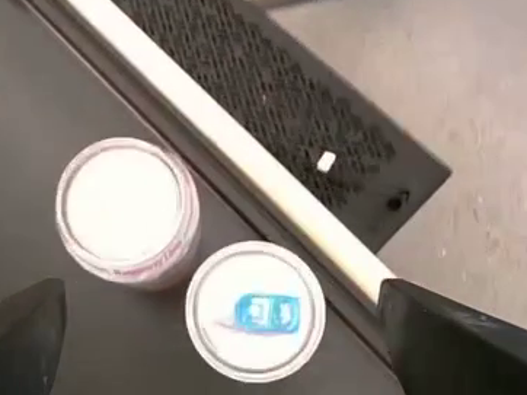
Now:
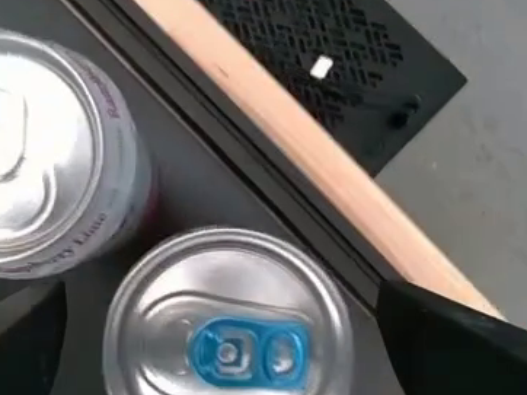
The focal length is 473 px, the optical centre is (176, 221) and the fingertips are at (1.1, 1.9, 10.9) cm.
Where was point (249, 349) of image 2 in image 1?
[267, 310]
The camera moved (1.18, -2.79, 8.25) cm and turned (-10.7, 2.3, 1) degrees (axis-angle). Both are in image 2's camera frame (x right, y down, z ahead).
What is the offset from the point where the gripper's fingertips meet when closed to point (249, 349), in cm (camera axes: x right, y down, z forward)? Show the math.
In image 1: (267, 310)
Lens distortion: small
Corrected for the turn = (267, 310) rotated by (10.7, -2.3, -1) degrees = (247, 219)
Shift in y = 219 - 349 = -130 px
Pixels from centre = 219 - 221 = -2 px
Depth = (focal length * move down - pixels from centre * move ahead) / shift = (473 * (-2.79) - (-2) * 8.25) / (-130) = (-1319.67 - (-16.5)) / (-130) = -1303.17 / (-130) = 10.0 cm
Right of the camera = (x - centre x) * depth / focal length = (249 - 176) * 10.0 / 473 = 1.5 cm
Down from the camera = (y - centre y) * depth / focal length = (349 - 221) * 10.0 / 473 = 2.7 cm
From the fingertips = (right, down, depth) - fingertips = (1.5, 2.7, 10.0) - (1.1, 1.9, 10.9) = (0.4, 0.8, -0.9) cm
Between the fingers? yes
